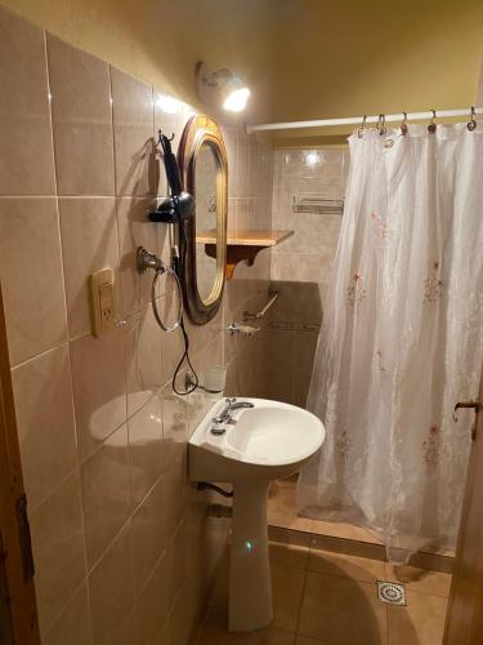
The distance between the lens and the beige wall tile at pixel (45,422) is 1.20 m.
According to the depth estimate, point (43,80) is 1.14 m from the camera.
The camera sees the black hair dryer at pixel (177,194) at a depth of 1.52 m.
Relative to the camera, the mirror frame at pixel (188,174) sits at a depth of 1.67 m.
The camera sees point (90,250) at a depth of 1.28 m.
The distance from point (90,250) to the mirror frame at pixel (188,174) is 0.50 m.
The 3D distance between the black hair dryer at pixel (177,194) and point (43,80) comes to 0.46 m.
